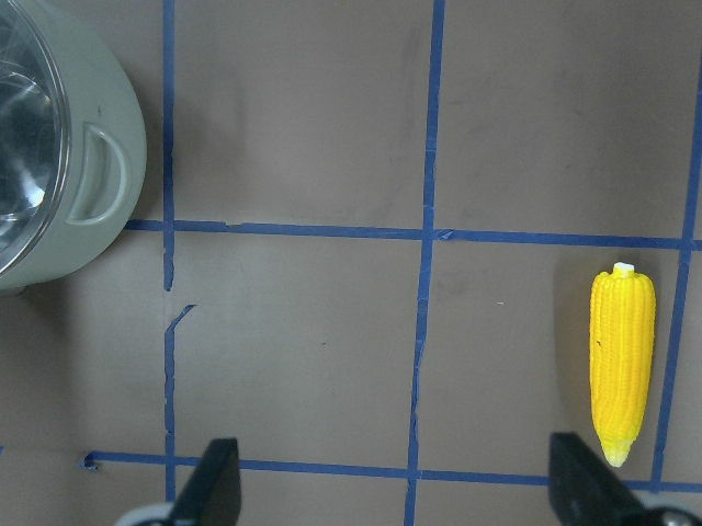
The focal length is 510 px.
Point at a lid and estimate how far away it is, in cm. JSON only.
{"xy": [33, 101], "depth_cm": 41.9}
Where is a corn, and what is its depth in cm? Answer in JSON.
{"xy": [622, 300], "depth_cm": 42.7}
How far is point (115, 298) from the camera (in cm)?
49.2
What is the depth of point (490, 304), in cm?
47.7
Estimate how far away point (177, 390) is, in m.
0.503
